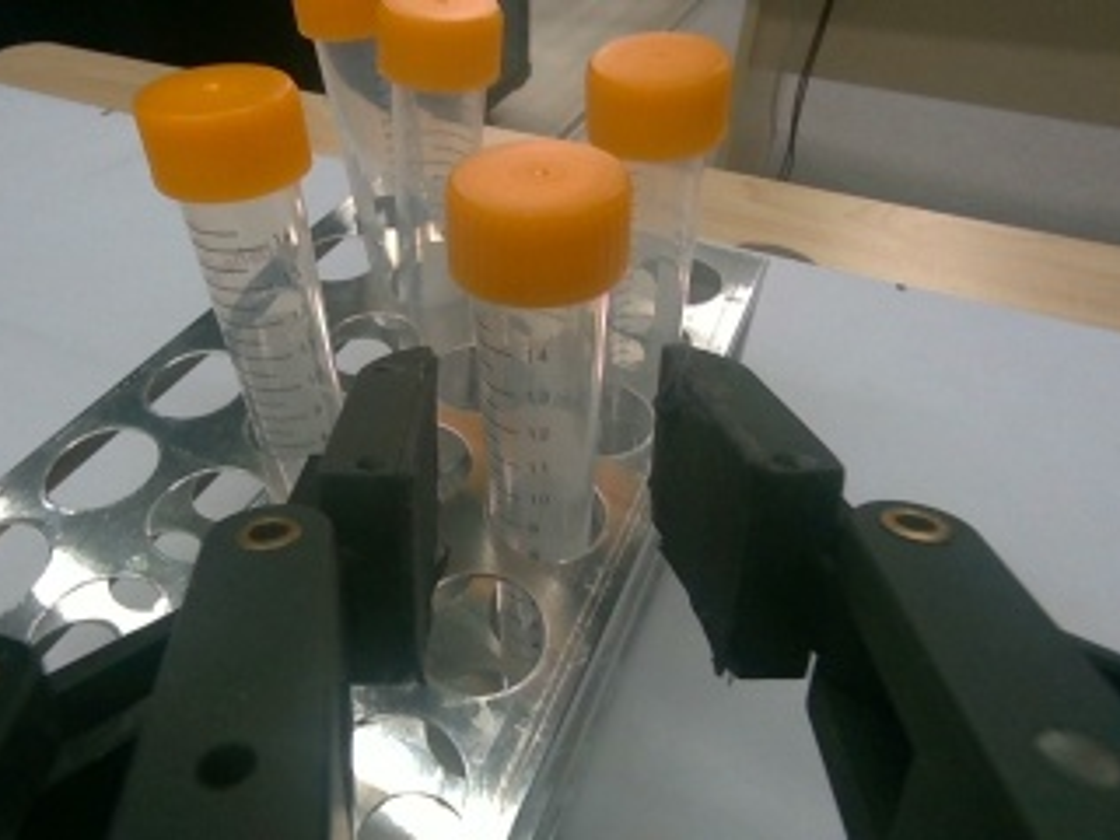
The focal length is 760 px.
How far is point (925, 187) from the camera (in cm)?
173.1
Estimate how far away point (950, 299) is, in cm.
28.2
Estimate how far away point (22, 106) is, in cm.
41.7
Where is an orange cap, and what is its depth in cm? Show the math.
Pixel: (222, 127)
Edge pixels: (146, 148), (303, 117)
Size in the image = √((303 - 146)² + (148 - 117)²) = 160 px
Actual size ≈ 2.0 cm
Distance from the camera = focal length × actual size / size in the image = 760 × 2.0 / 160 = 9.5 cm
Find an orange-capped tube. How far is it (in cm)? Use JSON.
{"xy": [540, 190], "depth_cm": 7.4}
